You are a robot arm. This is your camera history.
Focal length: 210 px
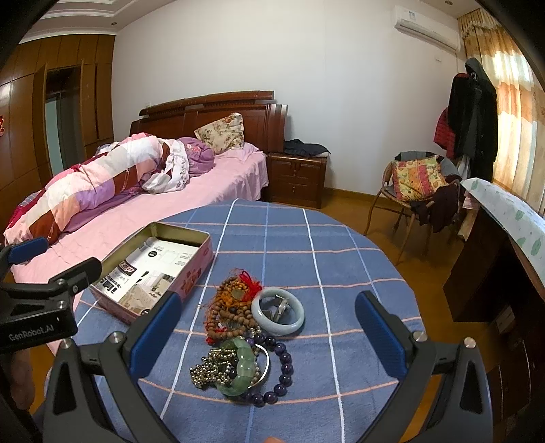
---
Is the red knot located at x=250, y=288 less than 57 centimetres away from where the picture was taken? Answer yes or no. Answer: Yes.
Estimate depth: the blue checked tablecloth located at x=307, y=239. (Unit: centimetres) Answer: Approximately 42.9 centimetres.
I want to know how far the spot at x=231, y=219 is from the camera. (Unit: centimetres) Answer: Approximately 48.6 centimetres.
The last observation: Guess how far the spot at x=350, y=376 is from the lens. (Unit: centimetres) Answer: Approximately 18.7 centimetres.
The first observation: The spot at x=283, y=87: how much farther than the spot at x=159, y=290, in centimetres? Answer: Approximately 142.9 centimetres.
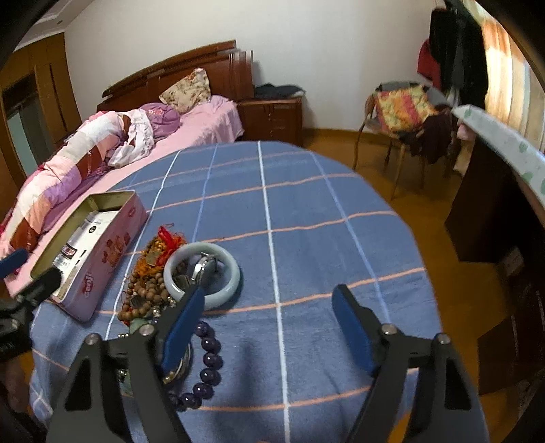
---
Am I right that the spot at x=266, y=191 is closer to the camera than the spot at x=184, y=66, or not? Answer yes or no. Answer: Yes.
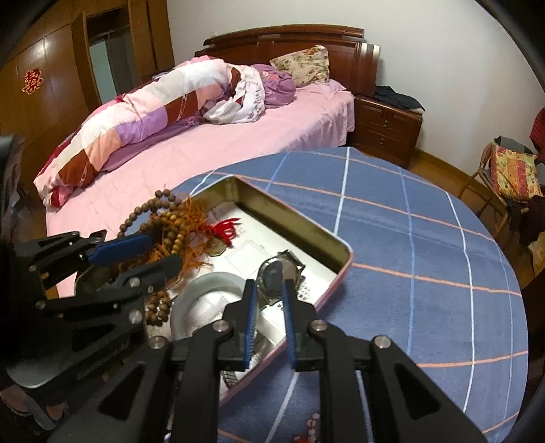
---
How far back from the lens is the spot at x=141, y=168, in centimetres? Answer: Approximately 63.5 centimetres.
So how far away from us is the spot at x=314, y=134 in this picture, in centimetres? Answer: Approximately 86.5 centimetres.
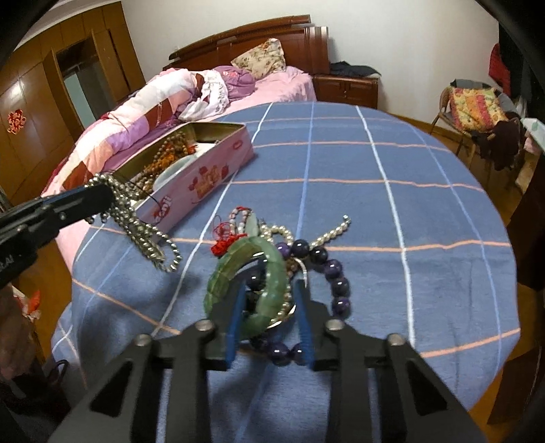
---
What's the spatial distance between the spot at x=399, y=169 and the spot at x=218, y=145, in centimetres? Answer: Approximately 22.0 centimetres.
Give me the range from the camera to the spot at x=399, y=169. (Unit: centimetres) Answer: Approximately 20.8 centimetres.
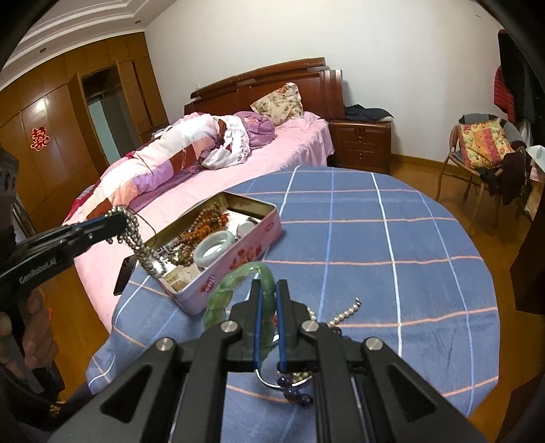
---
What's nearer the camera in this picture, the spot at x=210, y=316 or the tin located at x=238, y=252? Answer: The spot at x=210, y=316.
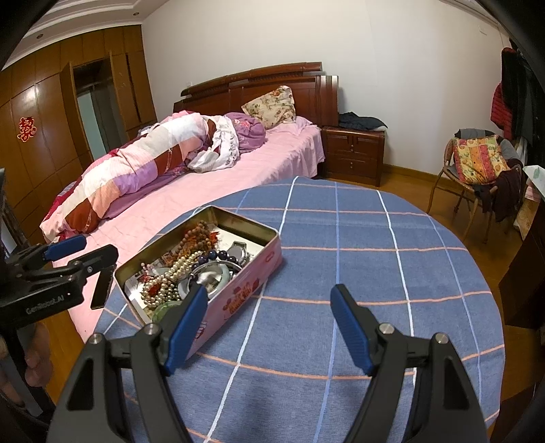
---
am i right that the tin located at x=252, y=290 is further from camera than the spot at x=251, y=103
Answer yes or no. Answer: No.
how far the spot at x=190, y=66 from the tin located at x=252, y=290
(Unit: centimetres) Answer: Approximately 288.2 centimetres.
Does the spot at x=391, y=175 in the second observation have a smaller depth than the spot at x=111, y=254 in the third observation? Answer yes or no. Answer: No.
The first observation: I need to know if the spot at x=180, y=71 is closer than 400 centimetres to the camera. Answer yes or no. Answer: Yes.
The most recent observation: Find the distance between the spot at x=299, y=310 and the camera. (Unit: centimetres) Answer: Approximately 22.7 centimetres.
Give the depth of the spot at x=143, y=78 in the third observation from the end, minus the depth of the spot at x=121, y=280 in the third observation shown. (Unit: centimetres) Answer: 202.9 centimetres.
